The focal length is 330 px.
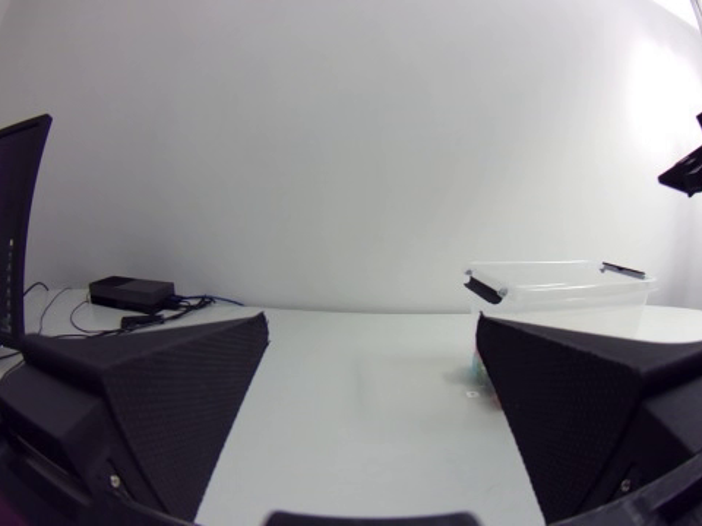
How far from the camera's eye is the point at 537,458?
0.221 ft

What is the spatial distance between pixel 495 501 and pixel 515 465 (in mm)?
61

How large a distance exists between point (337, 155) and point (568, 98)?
0.658m

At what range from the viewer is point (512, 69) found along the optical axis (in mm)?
680

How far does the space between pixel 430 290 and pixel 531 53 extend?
0.706m

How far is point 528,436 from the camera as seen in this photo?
0.240 ft

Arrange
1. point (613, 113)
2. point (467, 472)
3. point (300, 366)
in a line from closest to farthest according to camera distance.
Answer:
point (467, 472), point (300, 366), point (613, 113)

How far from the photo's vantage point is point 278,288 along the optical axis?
0.830 metres

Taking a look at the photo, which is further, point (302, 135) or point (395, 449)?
point (302, 135)

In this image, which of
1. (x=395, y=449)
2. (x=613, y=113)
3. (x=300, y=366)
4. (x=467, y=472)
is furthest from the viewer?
(x=613, y=113)

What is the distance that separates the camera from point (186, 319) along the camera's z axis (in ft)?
2.290

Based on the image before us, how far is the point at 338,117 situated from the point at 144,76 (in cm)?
63.4

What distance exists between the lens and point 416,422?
0.376 m

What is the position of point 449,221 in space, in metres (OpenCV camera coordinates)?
(0.238, -0.099, 0.770)

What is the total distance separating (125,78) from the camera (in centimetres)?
74.0

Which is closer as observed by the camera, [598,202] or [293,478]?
[293,478]

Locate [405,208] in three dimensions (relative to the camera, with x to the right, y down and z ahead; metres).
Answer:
(0.130, -0.130, 0.771)

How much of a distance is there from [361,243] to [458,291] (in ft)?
0.892

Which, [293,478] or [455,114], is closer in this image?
[293,478]

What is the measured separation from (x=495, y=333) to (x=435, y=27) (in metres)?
0.863

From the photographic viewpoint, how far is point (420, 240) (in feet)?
2.571

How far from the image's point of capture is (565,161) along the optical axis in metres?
0.717

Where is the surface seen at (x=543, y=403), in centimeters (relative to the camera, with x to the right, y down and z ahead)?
(4.8, 3.7, 6.8)
